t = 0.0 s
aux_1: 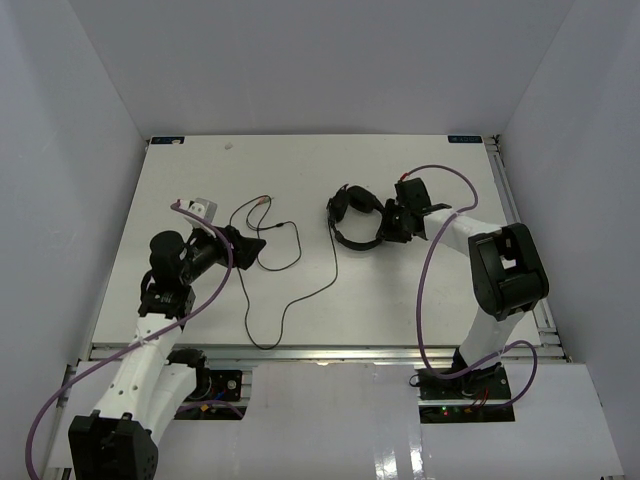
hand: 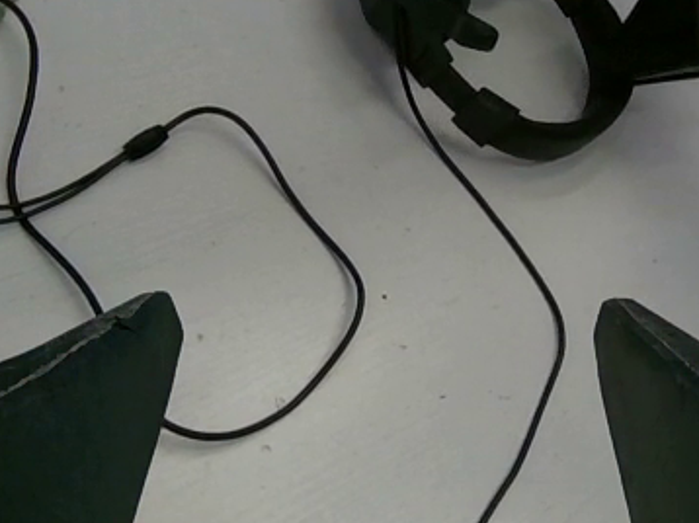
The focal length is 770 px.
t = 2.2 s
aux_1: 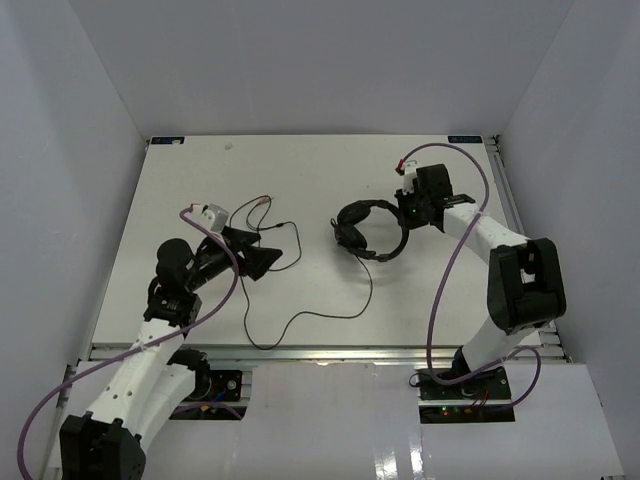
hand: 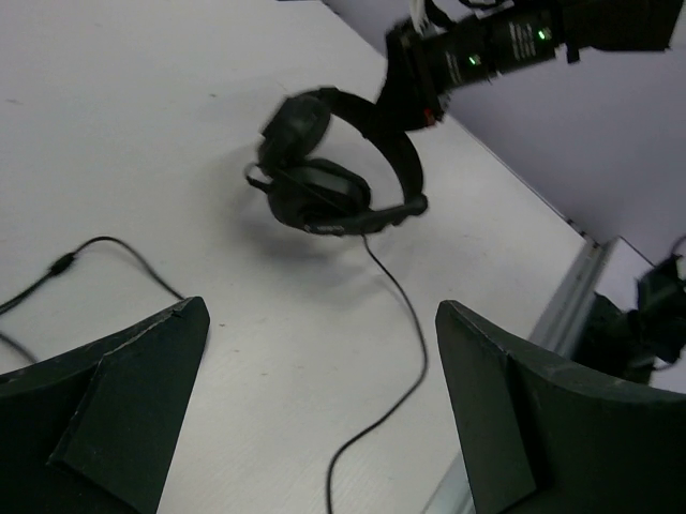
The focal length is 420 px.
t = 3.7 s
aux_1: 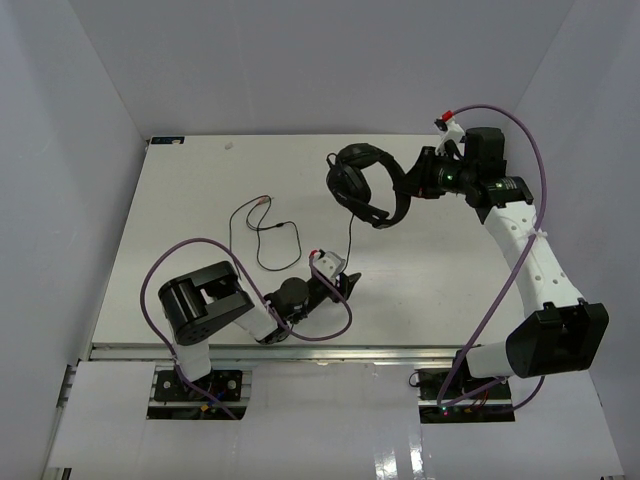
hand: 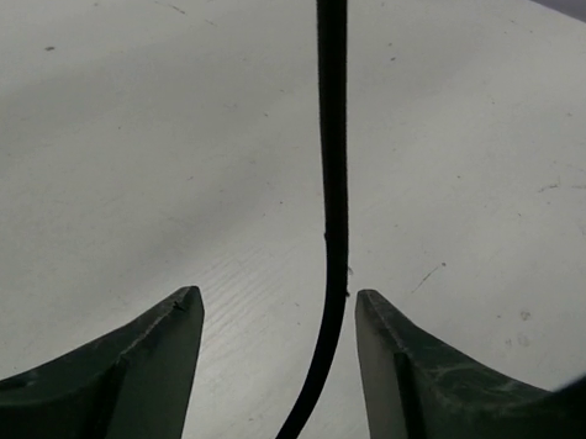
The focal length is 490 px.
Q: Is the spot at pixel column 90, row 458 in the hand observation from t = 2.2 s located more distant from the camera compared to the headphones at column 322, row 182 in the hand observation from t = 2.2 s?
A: nope
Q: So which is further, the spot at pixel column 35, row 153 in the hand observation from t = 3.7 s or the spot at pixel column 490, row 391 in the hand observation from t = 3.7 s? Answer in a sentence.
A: The spot at pixel column 35, row 153 in the hand observation from t = 3.7 s is the more distant one.
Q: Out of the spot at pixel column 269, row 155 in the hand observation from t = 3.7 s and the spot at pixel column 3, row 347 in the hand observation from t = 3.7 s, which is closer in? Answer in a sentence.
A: The spot at pixel column 3, row 347 in the hand observation from t = 3.7 s sits closer.
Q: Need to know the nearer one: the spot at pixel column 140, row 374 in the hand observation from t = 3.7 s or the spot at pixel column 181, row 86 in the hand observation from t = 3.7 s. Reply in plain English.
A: The spot at pixel column 140, row 374 in the hand observation from t = 3.7 s, by the look of it.
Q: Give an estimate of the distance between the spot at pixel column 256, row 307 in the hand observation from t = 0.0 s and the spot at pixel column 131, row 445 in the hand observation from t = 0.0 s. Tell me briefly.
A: About 22cm.
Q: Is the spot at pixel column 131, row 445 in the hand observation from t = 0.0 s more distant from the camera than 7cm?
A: yep
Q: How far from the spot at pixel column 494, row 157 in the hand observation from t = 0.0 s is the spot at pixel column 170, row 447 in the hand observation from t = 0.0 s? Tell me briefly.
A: Just about 24cm.
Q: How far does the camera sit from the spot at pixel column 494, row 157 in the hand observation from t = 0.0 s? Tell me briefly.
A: About 44cm.
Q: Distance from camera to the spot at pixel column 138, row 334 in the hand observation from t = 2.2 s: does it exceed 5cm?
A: yep
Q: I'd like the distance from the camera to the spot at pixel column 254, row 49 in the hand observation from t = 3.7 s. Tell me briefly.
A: 39cm from the camera.
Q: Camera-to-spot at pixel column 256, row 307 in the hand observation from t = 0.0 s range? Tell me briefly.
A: Roughly 36cm from the viewpoint.
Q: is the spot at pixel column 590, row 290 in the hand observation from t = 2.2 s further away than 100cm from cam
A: nope
